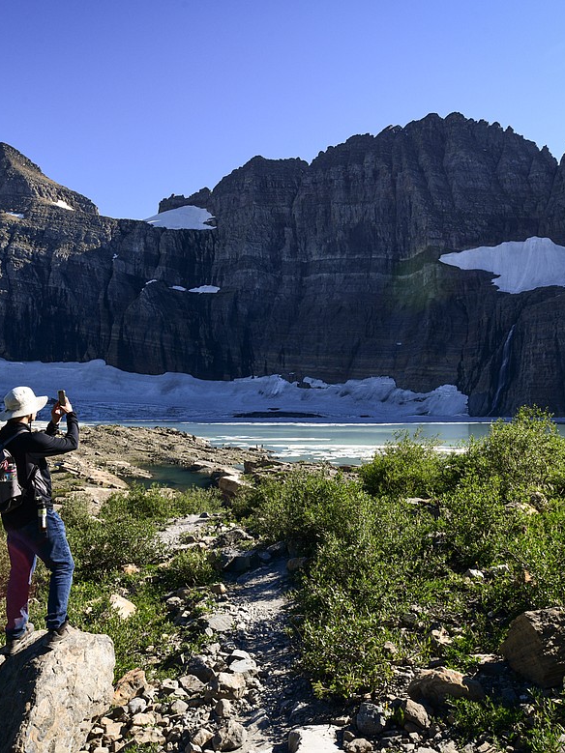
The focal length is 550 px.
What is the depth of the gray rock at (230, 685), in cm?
466.4
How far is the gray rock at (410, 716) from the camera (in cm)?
372.5
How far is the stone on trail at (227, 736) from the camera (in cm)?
400.0
